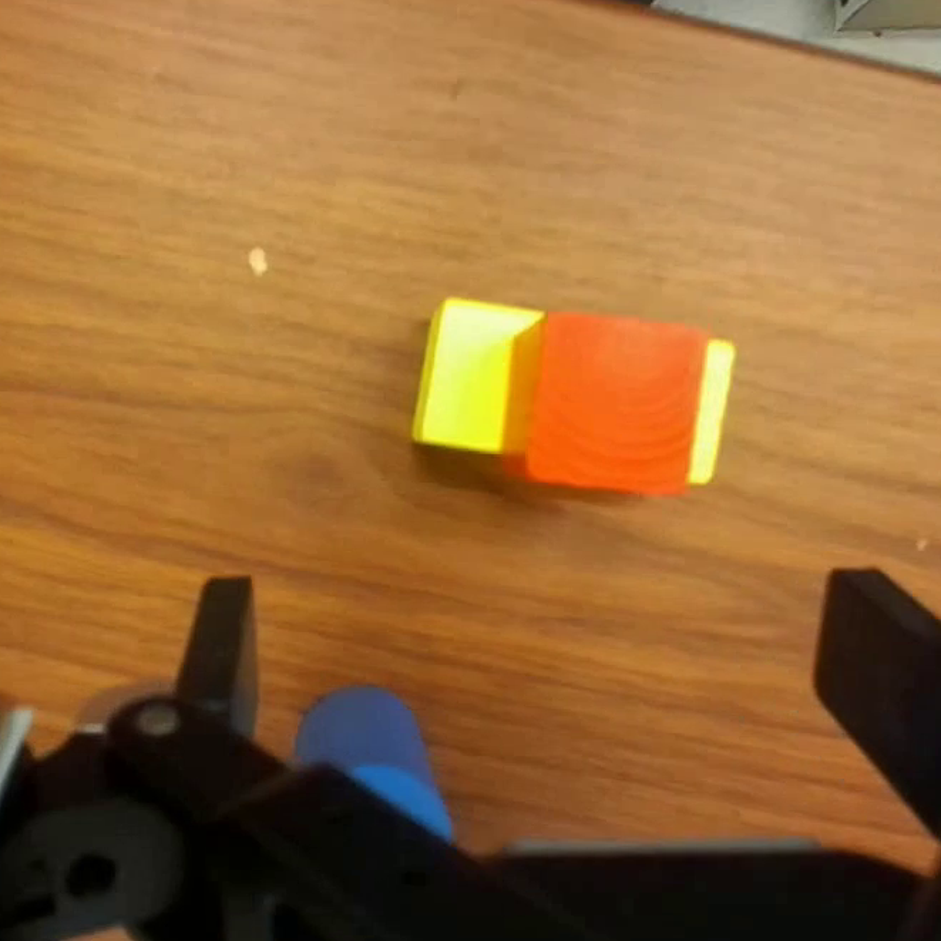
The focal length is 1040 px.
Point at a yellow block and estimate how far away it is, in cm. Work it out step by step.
Pixel: (463, 392)
Opposite edges: (463, 449), (489, 303)
Apparent span = sqrt((489 - 463)**2 + (449 - 303)**2) = 148 px
Real span ~ 3.1 cm
Distance from the camera = focal length * real span / apparent span = 1040 * 3.1 / 148 = 21.8 cm
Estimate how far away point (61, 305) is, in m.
0.248
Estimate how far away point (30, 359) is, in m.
0.249
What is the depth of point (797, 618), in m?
0.255
